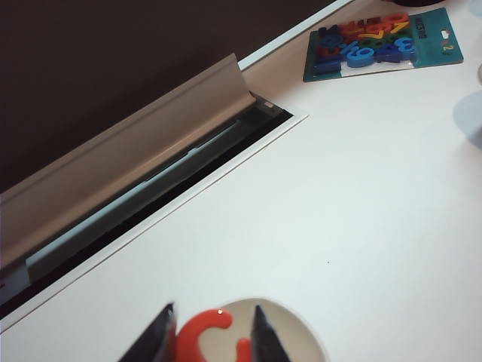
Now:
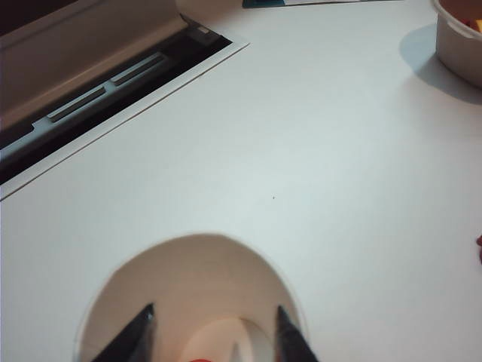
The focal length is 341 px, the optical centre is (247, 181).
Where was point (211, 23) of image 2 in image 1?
[275, 98]
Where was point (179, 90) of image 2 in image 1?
[248, 161]
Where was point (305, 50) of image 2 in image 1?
[360, 119]
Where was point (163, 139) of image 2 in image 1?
[234, 205]
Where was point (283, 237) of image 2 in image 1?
[336, 301]
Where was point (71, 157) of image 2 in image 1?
[162, 221]
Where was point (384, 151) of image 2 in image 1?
[435, 219]
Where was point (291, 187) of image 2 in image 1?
[345, 252]
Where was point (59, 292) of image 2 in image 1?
hidden
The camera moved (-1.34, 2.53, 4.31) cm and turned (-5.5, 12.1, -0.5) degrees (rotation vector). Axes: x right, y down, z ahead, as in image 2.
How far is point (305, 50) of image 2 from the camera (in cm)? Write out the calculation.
In image 1: (360, 119)
Lens distortion: small
Without the rotation = (360, 119) rotated by (5.5, -12.1, 0.5) degrees = (286, 89)
Shift in y = 89 - 50 = 39 px
Pixels from centre = 89 - 181 = -92 px
Depth = (focal length * move down - pixels from centre * move ahead) / shift = (341 * 2.53 - (-92) * 4.31) / 39 = (862.73 - (-396.52)) / 39 = 1259.25 / 39 = 32.3 cm
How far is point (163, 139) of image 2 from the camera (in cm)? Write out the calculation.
In image 1: (234, 205)
Lens distortion: small
Without the rotation = (234, 205) rotated by (5.5, -12.1, 0.5) degrees = (160, 172)
Shift in y = 172 - 139 = 33 px
Pixels from centre = 172 - 181 = -9 px
Depth = (focal length * move down - pixels from centre * move ahead) / shift = (341 * 2.53 - (-9) * 4.31) / 33 = (862.73 - (-38.79)) / 33 = 901.52 / 33 = 27.3 cm
